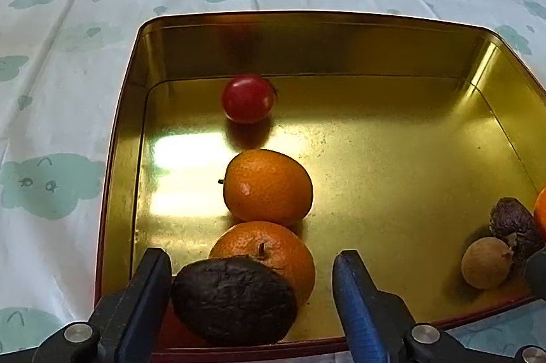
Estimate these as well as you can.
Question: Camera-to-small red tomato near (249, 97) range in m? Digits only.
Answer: 0.21

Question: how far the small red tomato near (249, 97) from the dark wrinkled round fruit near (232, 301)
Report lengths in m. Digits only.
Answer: 0.13

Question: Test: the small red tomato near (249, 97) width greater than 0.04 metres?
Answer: No.

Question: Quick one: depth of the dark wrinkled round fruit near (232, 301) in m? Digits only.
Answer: 0.11

